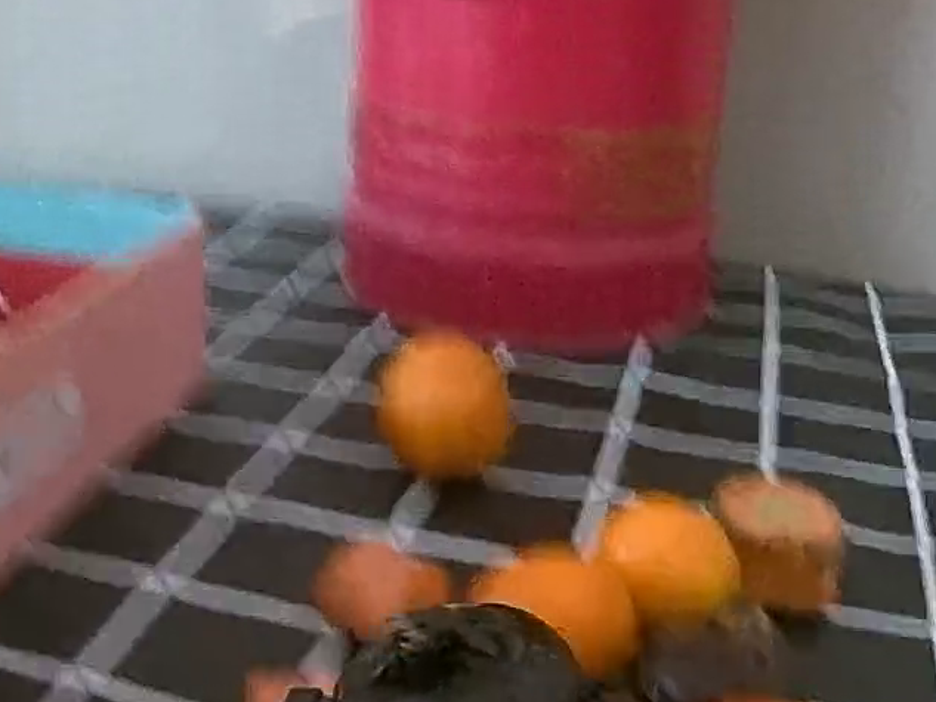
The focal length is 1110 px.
> Let me know whether the tangerine at pixel (442, 395) exceeds 5 centimeters in width. (Y/N)
N
